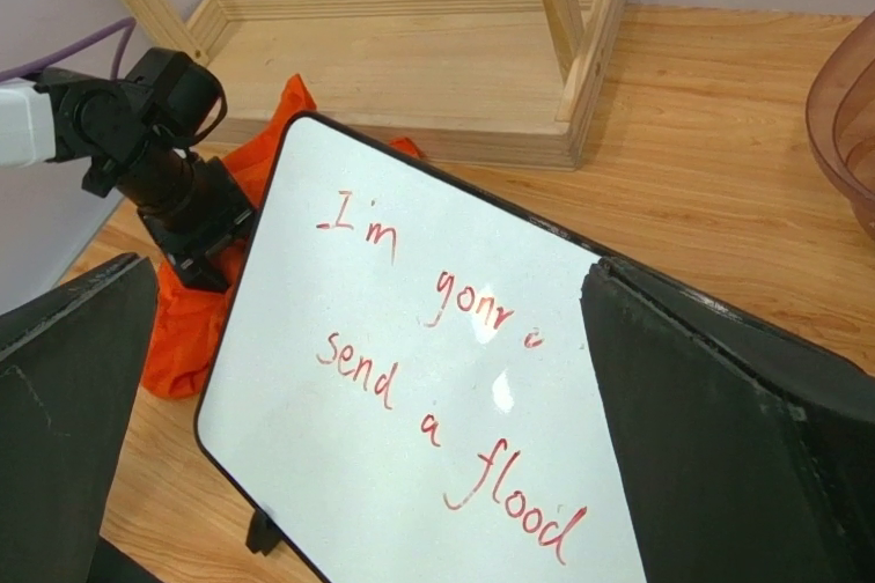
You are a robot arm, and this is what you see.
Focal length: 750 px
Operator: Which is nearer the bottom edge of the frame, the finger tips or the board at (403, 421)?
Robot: The board at (403, 421).
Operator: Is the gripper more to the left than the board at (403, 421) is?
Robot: Yes.
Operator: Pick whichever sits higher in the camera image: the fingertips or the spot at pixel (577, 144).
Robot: The spot at pixel (577, 144).
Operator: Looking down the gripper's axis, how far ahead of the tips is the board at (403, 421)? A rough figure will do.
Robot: Approx. 11cm.
